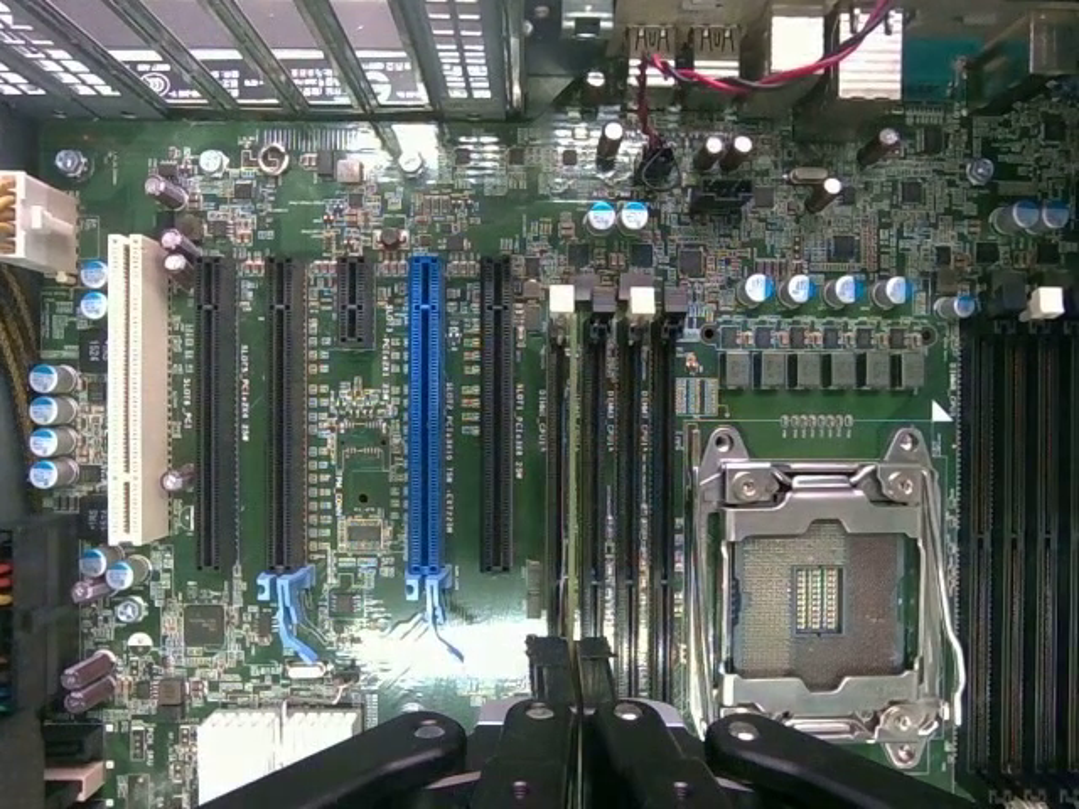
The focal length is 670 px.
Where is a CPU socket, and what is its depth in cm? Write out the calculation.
Position in the image: (821, 632)
Endpoints: (688, 596), (948, 598)
Apparent span = √((948 - 688)² + (598 - 596)²) = 260 px
Actual span ≈ 7.9 cm
Distance = focal length × actual span / apparent span = 670 × 7.9 / 260 = 20.4 cm
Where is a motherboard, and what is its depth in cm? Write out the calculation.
Position in the image: (432, 395)
Endpoints: (52, 467), (956, 447)
Apparent span = √((956 - 52)² + (467 - 447)²) = 904 px
Actual span ≈ 26.8 cm
Distance = focal length × actual span / apparent span = 670 × 26.8 / 904 = 19.9 cm
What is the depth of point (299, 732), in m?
0.19
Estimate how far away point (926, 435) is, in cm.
20.0
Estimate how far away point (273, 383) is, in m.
0.20
